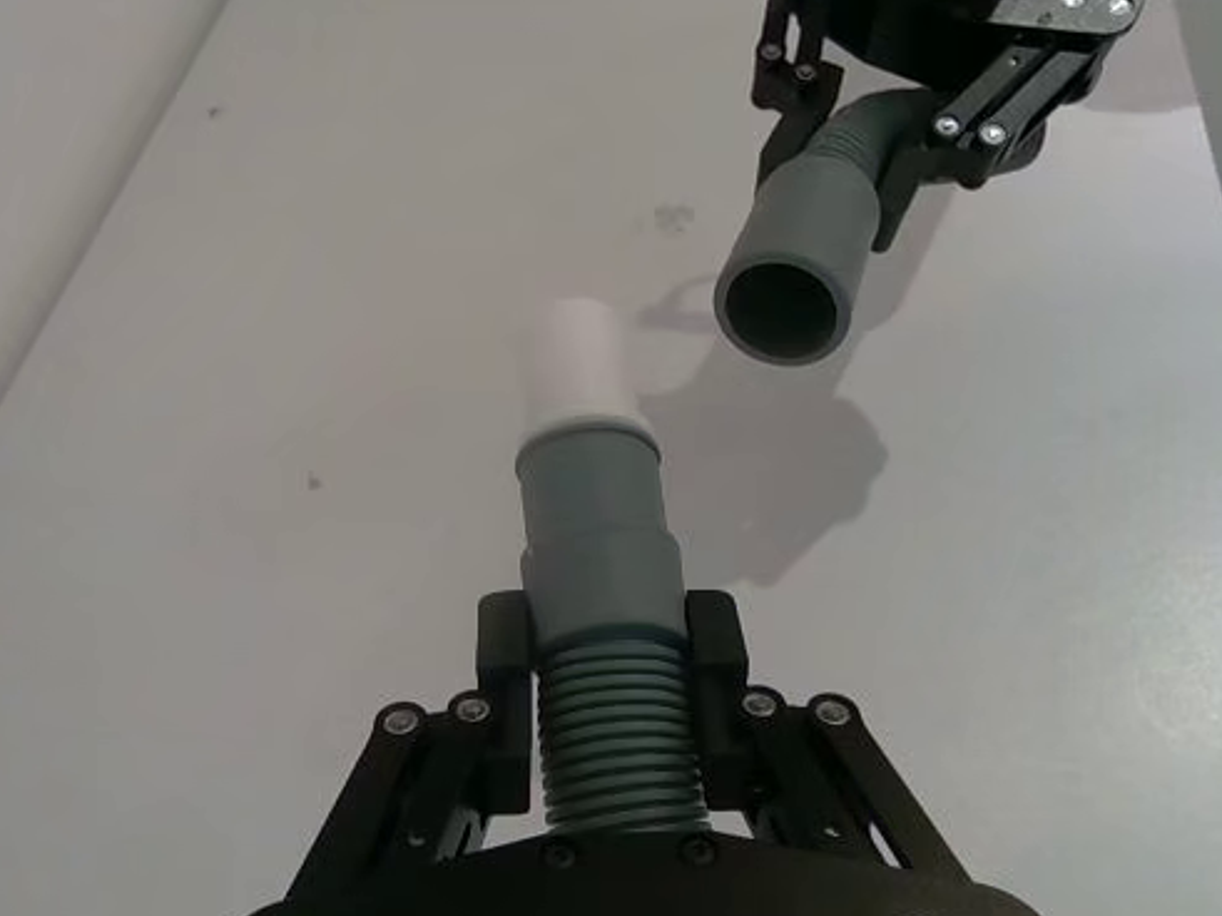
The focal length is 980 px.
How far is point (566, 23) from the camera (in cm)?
48.3
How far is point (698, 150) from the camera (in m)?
0.418
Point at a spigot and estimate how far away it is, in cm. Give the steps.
Pixel: (581, 362)
Opposite edges: (526, 371), (623, 365)
Size in pixels = sqrt((623 - 526)^2 + (371 - 365)^2) = 97 px
Actual size ≈ 1.7 cm
Distance = focal length * actual size / size in pixels = 980 * 1.7 / 97 = 17.2 cm
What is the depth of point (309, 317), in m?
0.395
